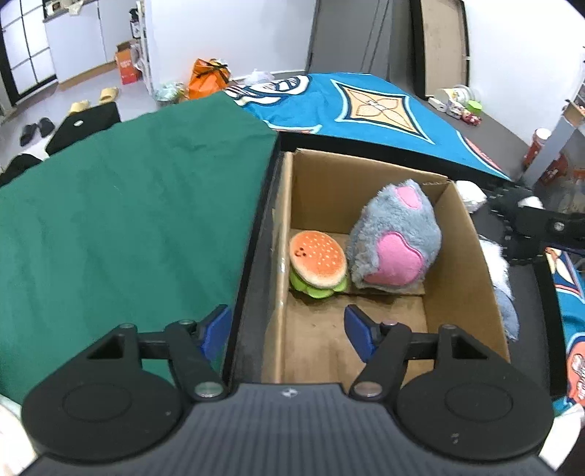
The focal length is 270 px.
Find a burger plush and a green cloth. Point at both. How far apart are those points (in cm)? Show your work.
Burger plush: at (317, 258), depth ≈ 21.1 cm
Green cloth: at (132, 225), depth ≈ 27.0 cm
Difference across the image ≈ 20.0 cm
Depth difference = 27.0 - 21.1 = 5.9 cm
Total distance = √(difference across the image² + depth difference²) = √(20.0² + 5.9²) = 20.9 cm
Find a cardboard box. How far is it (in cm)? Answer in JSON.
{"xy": [131, 75], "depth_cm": 133.5}
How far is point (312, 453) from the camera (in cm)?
4.0
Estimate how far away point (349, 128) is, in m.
0.41
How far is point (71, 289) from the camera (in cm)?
21.7
